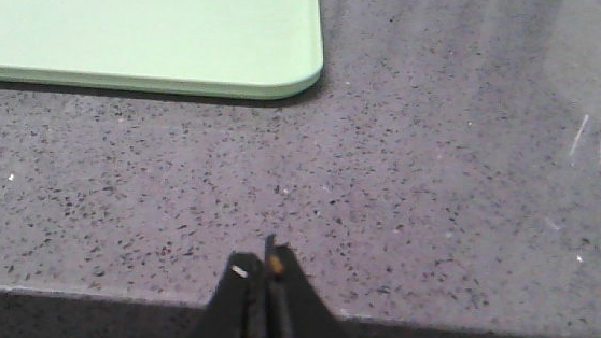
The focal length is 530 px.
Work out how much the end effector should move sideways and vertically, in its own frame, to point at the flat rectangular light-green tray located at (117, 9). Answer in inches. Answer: The alignment correction needed for the flat rectangular light-green tray located at (117, 9) in the gripper's own frame is 4.0 inches to the left and 1.2 inches up.
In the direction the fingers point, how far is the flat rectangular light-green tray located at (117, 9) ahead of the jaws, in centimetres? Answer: 28.9 centimetres in the pointing direction.
